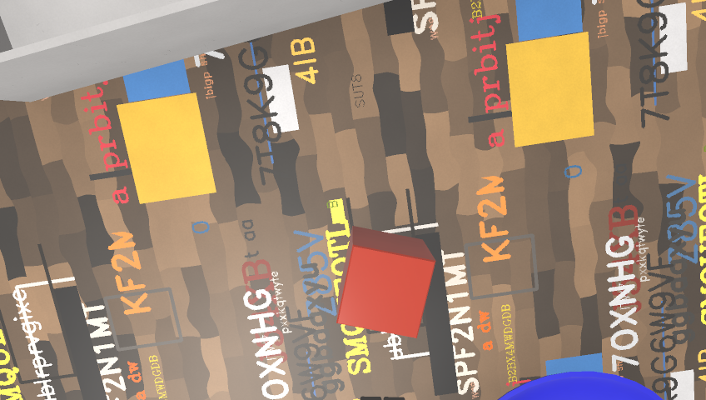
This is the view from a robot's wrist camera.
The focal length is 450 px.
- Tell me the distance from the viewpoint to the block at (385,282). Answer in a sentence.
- The distance between the camera and the block at (385,282) comes out to 8.2 inches.
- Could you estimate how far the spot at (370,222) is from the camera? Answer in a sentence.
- The camera sees the spot at (370,222) at a depth of 9.6 inches.
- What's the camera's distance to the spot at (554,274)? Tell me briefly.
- The depth at the spot at (554,274) is 9.9 inches.
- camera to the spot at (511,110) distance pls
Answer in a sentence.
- From where the picture was taken, the spot at (511,110) is about 9.3 inches away.
